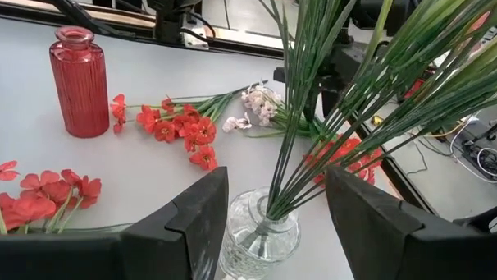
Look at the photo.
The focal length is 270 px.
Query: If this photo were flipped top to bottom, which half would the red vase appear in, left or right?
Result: left
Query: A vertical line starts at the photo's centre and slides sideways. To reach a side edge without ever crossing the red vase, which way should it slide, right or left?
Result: right
